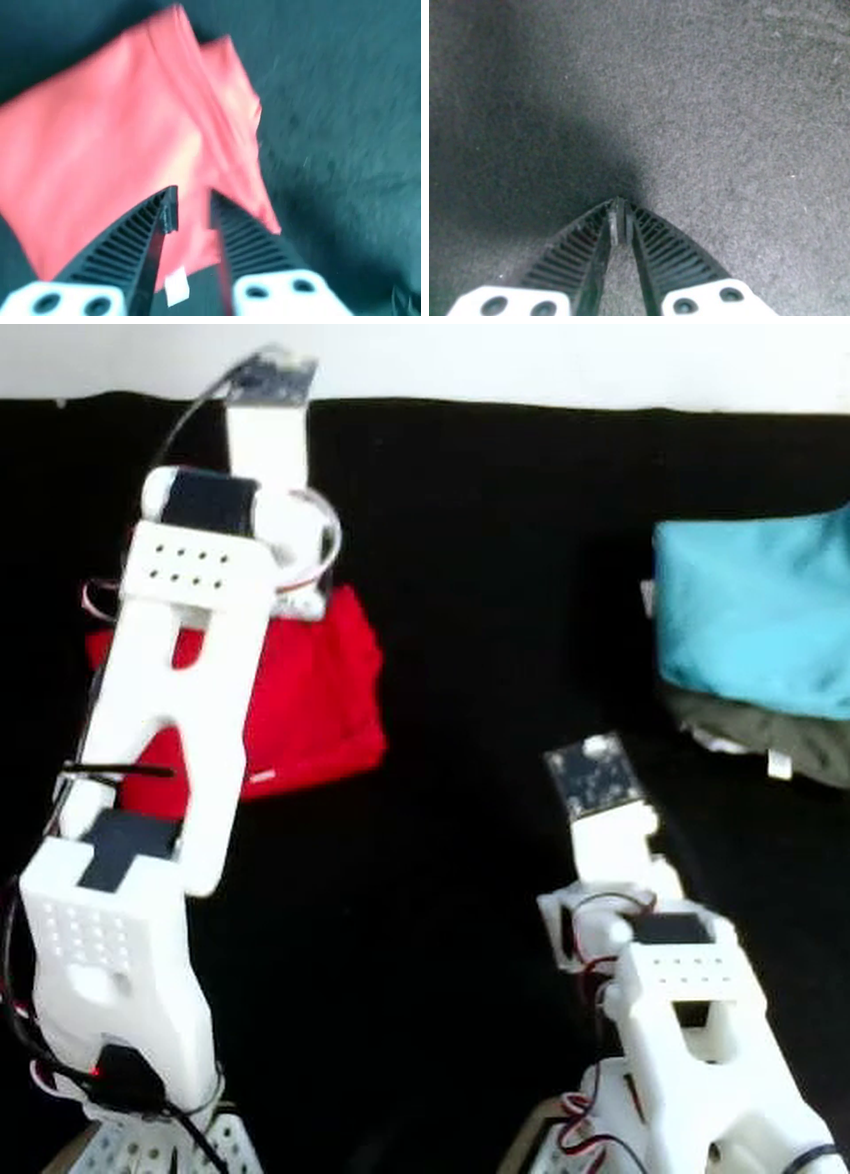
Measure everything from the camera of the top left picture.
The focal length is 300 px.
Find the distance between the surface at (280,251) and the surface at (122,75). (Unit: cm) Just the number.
15.4
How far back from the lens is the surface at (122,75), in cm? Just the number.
19.6
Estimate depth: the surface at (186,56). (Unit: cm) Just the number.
18.8
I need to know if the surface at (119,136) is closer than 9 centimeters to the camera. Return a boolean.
false
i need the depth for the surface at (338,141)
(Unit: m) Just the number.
0.188
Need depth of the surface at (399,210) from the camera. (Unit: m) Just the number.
0.191
